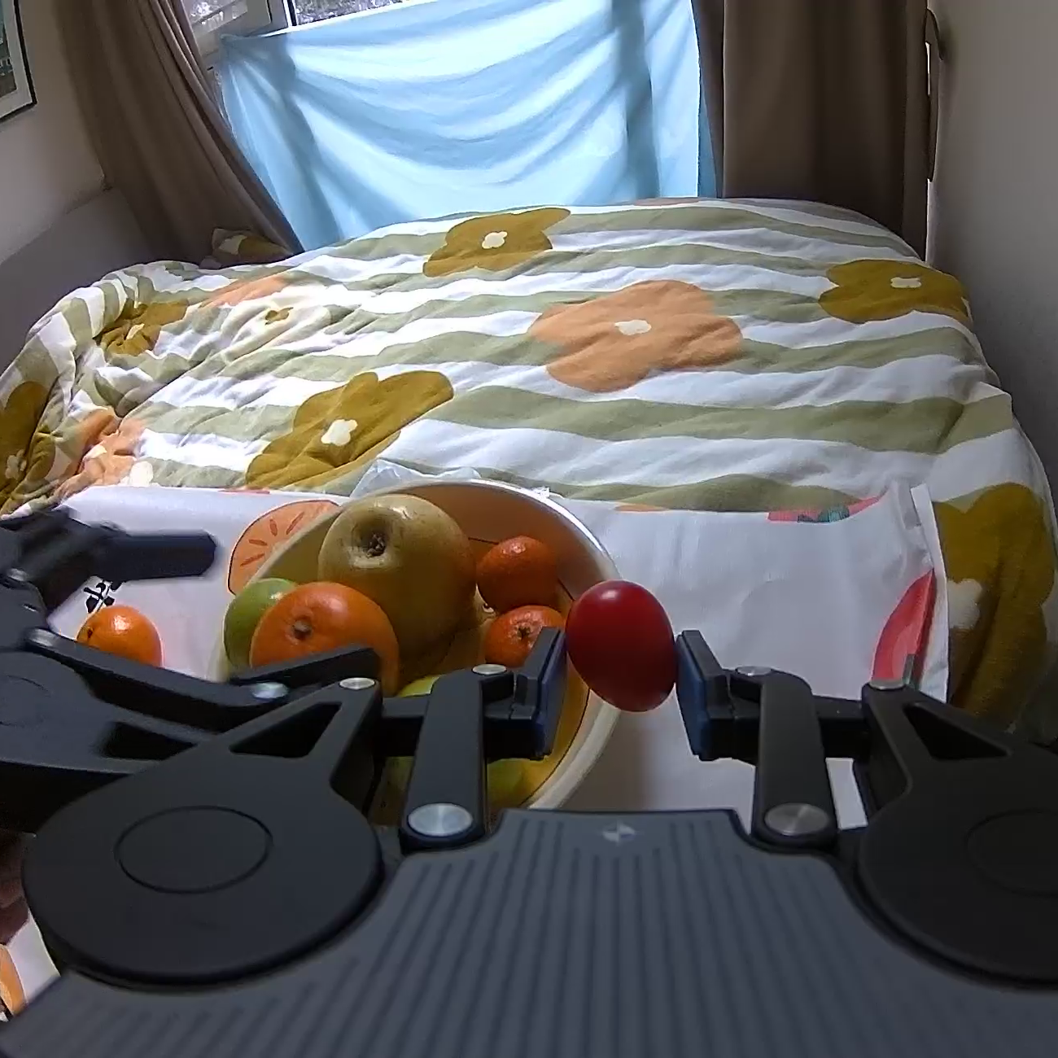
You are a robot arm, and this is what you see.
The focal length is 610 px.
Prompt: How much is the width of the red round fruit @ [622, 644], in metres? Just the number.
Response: 0.024

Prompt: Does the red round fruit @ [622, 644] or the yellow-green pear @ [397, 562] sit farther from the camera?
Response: yellow-green pear

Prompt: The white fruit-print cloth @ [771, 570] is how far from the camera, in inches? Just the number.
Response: 11.2

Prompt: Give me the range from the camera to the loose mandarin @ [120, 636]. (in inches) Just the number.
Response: 9.5

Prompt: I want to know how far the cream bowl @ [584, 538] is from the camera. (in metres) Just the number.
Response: 0.267

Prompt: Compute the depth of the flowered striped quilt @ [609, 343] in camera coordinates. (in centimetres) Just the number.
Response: 78.2

